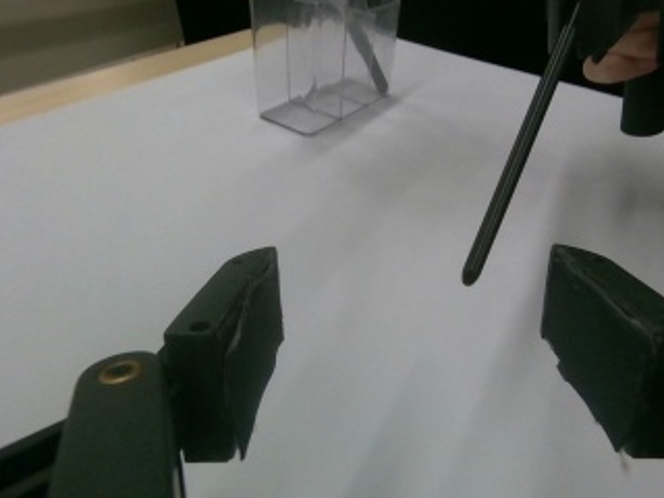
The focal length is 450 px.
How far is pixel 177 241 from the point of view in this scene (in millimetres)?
267

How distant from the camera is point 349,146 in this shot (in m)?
0.36

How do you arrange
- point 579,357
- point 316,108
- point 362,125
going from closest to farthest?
1. point 579,357
2. point 316,108
3. point 362,125

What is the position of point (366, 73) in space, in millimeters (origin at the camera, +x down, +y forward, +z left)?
(-153, 390, -30)

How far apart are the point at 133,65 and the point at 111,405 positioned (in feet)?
1.78

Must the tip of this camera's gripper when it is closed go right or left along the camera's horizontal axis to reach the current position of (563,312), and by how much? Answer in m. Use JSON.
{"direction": "right", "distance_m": 0.028}

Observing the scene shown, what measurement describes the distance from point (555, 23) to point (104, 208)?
0.26 metres

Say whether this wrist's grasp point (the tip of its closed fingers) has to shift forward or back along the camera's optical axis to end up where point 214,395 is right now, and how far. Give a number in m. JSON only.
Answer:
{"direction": "back", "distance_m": 0.042}

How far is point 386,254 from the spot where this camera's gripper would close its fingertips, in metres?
0.15

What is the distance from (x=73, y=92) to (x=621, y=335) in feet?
1.69

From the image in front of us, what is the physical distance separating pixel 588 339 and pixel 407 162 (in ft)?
0.92

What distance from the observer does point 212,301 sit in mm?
78

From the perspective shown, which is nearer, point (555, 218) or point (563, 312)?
point (563, 312)

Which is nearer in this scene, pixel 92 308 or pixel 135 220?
pixel 92 308

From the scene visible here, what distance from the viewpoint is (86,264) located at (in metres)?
0.25

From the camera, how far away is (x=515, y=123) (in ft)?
1.35

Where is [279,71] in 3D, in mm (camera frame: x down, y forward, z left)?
(-137, 351, 40)

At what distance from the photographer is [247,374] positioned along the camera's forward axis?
0.08 metres

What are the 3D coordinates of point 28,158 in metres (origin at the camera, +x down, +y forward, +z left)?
(-0.062, 0.325, 0.207)

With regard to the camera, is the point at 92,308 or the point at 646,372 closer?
the point at 646,372

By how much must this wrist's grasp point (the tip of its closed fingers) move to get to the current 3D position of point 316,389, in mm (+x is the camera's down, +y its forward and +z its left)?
(54, 86, 26)

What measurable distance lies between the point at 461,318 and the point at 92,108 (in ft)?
1.12

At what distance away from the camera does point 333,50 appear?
13.41 inches

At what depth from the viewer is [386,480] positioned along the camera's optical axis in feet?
0.56

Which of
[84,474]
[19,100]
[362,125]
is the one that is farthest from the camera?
[19,100]

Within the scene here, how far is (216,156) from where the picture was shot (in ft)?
1.12
